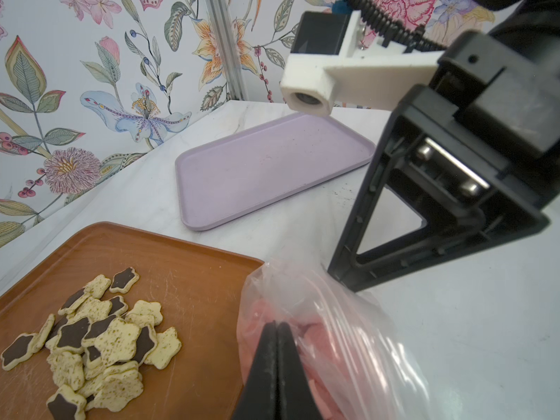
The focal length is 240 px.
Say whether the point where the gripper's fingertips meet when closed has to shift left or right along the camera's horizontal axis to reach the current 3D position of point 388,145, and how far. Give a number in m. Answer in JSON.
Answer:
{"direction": "right", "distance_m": 0.046}

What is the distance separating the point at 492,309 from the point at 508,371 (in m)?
0.044

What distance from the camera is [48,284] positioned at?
0.281 meters

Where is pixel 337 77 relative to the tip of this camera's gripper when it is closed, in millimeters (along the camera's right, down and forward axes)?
(32, -117, 32)

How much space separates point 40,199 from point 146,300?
34.2cm

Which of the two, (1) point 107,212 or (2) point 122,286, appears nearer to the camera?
(2) point 122,286

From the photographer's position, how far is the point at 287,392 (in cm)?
6.3

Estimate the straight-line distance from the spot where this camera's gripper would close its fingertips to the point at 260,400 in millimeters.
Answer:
35

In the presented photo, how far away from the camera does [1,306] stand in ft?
0.871

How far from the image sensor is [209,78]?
2.132 ft

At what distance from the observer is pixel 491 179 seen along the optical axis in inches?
3.26

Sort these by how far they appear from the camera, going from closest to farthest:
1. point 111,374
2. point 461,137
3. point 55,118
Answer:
point 461,137 < point 111,374 < point 55,118

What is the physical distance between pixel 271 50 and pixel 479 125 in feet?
2.116

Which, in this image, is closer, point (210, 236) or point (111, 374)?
point (111, 374)

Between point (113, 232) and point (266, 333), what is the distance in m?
0.334

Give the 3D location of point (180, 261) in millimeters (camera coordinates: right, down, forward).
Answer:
(-116, 56, 275)

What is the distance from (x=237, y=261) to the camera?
10.25 inches

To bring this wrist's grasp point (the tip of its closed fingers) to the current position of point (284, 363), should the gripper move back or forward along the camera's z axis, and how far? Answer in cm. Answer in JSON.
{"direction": "back", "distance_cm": 2.3}

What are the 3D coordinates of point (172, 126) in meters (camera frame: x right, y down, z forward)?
(-0.273, -0.198, 0.593)

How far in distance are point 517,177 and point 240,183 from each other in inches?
12.53

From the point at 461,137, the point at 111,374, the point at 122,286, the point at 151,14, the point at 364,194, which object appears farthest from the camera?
the point at 151,14

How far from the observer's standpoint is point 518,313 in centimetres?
19.1

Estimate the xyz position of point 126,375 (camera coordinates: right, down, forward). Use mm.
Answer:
(-115, 116, 178)

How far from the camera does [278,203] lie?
1.059 feet

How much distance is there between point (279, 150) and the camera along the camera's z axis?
418 mm

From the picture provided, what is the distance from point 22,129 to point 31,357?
0.344 m

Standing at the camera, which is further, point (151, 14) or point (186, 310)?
point (151, 14)
